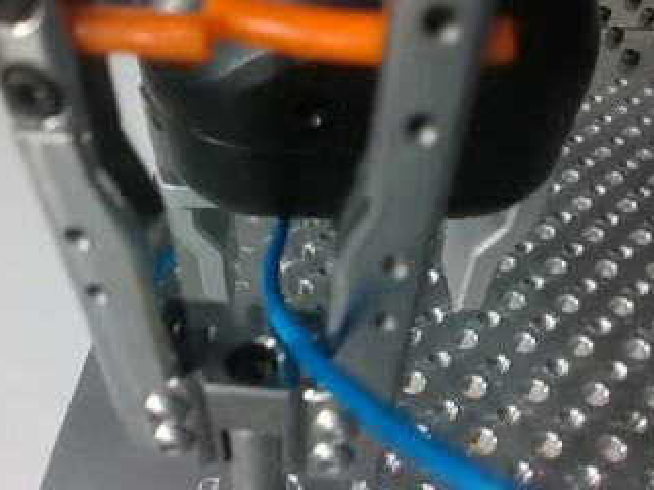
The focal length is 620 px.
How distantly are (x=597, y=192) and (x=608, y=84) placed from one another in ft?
0.33

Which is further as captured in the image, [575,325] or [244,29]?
[575,325]

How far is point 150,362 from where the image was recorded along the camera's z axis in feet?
0.21

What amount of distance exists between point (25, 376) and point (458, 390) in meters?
0.15

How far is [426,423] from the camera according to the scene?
0.20m

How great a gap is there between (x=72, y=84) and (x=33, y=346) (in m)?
0.20

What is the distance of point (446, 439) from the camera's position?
7.70 inches

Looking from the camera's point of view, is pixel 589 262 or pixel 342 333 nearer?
pixel 342 333

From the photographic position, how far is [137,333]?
0.201 feet

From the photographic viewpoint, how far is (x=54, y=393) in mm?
203

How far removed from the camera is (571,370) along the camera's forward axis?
8.53 inches

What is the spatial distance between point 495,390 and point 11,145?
25.3 cm

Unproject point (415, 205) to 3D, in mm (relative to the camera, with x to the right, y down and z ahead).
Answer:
(7, -3, 52)

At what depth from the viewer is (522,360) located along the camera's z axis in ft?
0.72

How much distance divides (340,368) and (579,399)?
17.0cm

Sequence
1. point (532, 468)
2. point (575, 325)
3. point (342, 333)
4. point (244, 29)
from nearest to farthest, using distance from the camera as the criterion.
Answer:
point (244, 29), point (342, 333), point (532, 468), point (575, 325)

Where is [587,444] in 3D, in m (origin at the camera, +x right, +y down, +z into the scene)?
(0.081, 0.062, 0.197)

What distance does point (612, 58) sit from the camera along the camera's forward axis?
1.252 ft

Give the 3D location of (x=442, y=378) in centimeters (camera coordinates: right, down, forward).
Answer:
(3.9, 4.5, 21.2)

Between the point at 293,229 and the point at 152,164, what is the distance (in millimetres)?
85

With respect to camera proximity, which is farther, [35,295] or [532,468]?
[35,295]

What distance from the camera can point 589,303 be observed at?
0.786 feet

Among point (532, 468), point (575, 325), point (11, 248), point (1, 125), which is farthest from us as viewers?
point (1, 125)
